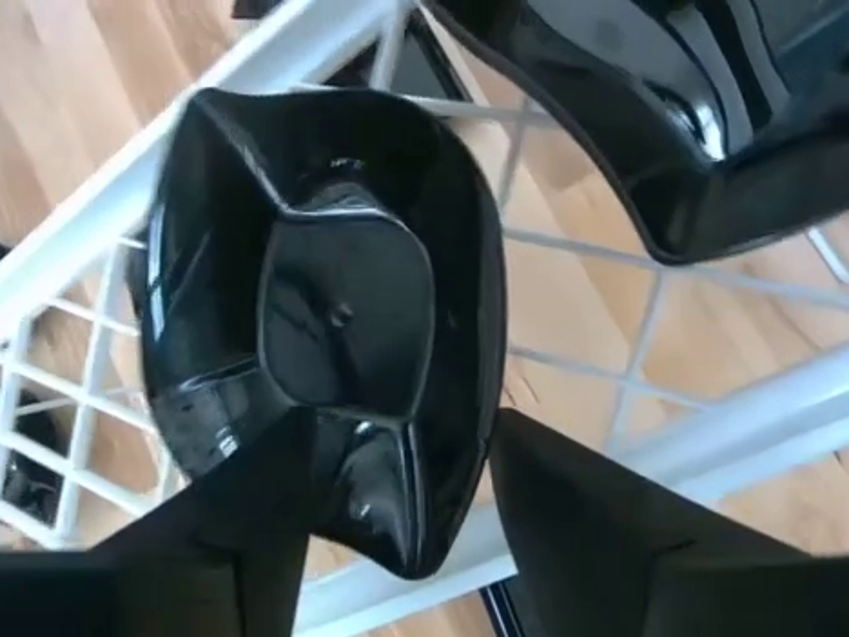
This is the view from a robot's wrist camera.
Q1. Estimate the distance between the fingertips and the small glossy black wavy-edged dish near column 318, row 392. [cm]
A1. 1.8 cm

